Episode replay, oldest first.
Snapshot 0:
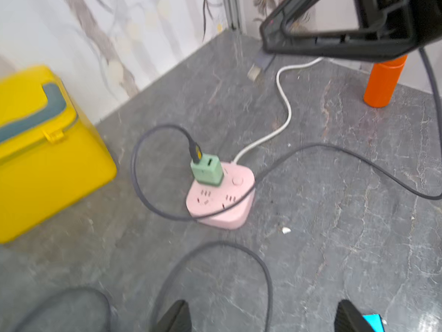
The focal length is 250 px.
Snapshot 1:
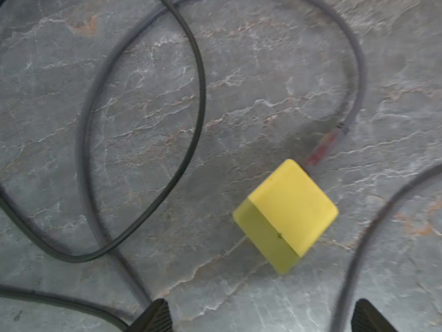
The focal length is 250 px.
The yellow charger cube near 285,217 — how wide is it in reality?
About 44 millimetres.
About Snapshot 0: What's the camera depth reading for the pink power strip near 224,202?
About 379 millimetres.
